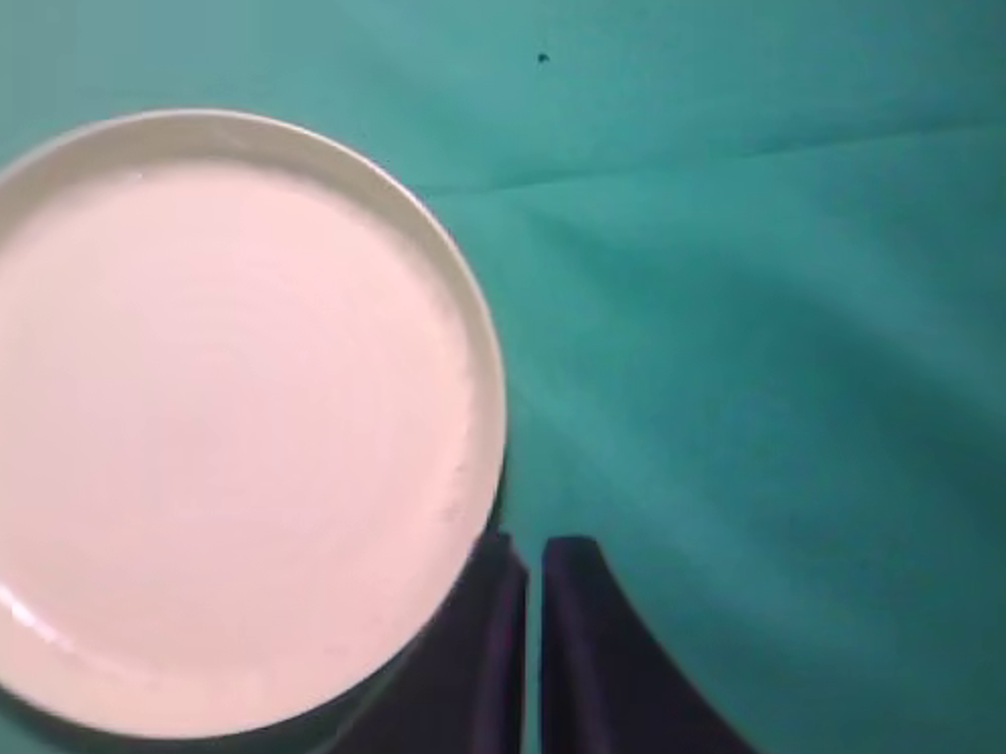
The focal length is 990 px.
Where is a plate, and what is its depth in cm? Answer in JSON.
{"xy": [193, 420], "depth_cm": 31.6}
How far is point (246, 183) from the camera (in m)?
0.330
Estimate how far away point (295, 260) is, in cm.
32.6
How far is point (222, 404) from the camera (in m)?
0.317
